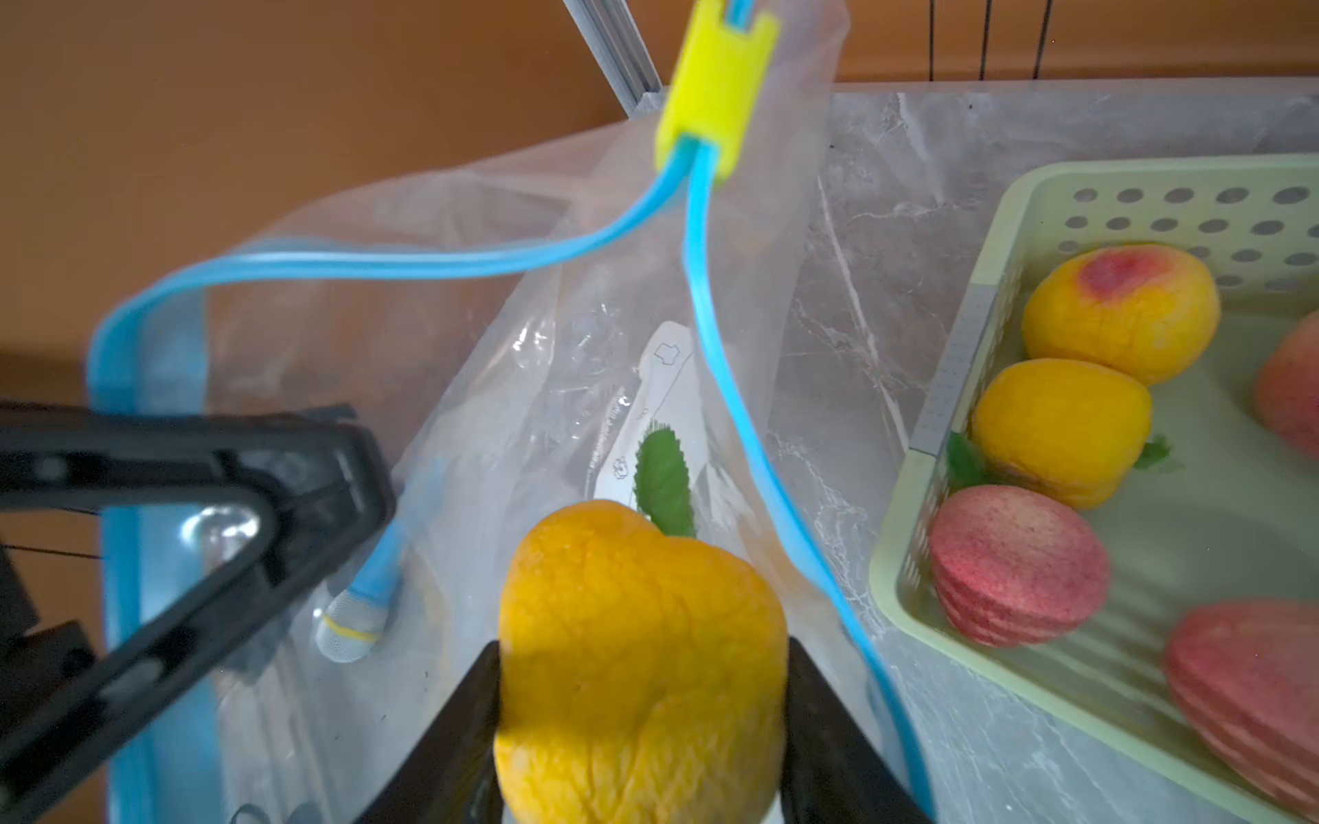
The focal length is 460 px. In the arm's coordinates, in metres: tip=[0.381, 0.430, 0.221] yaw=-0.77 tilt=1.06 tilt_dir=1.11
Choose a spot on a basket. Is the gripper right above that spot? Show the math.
Basket: pixel (949, 371)
Where the gripper would land: (648, 666)
Error right in the image ≈ 0.086 m
Error up in the image ≈ 0.110 m
Image right, in the arm's axes = (cos(yaw), sin(yaw)) = (cos(-0.77), sin(-0.77)) = (0.718, -0.696)
Image up, in the arm's axes = (-sin(yaw), cos(yaw)) = (0.696, 0.718)
Move = error right × image right + error up × image up = 0.086 × (0.718, -0.696) + 0.110 × (0.696, 0.718) = (0.138, 0.019) m
Target = tip + move = (0.381, 0.430) + (0.138, 0.019) = (0.519, 0.449) m
Distance to move = √(0.138² + 0.019²) = 0.139 m
Lined up (within 0.02 m)? 0.139 ≥ 0.02, so no
